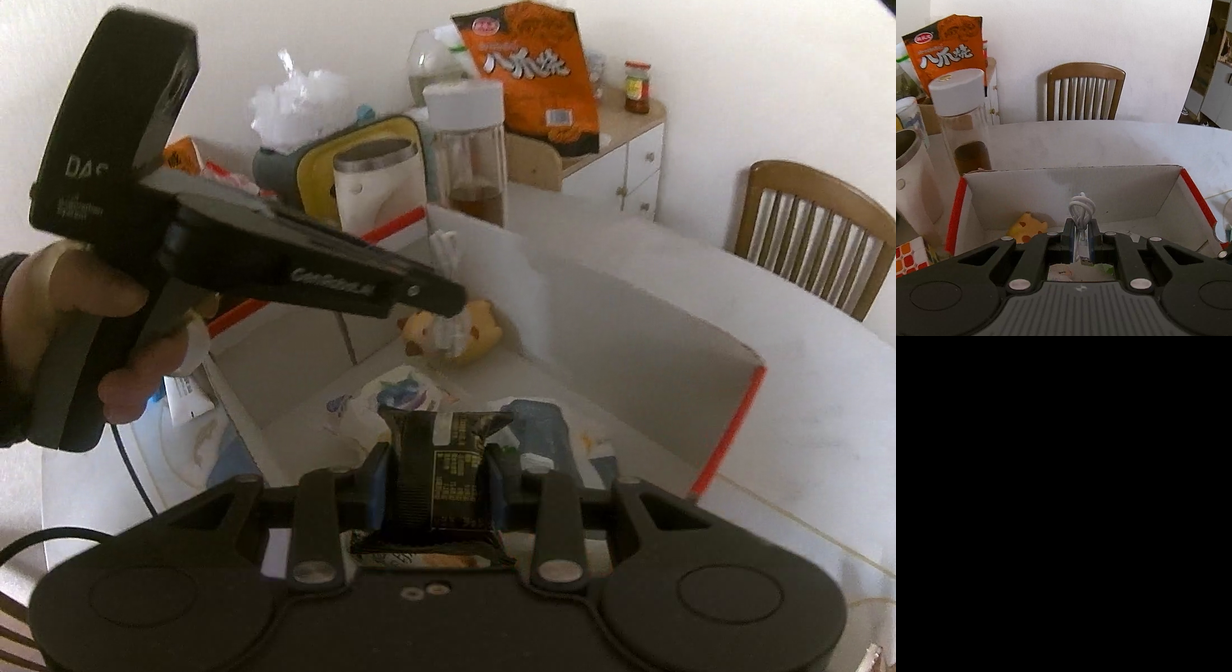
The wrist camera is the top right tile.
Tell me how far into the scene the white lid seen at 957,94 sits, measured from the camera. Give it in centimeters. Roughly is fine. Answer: 19 cm
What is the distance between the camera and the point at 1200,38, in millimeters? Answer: 951 mm
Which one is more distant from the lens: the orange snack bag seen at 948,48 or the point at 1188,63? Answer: the point at 1188,63
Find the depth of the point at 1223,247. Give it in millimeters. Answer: 160 mm
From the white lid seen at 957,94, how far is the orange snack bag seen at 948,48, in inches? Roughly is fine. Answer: 11 in
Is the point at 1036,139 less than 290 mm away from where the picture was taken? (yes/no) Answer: no
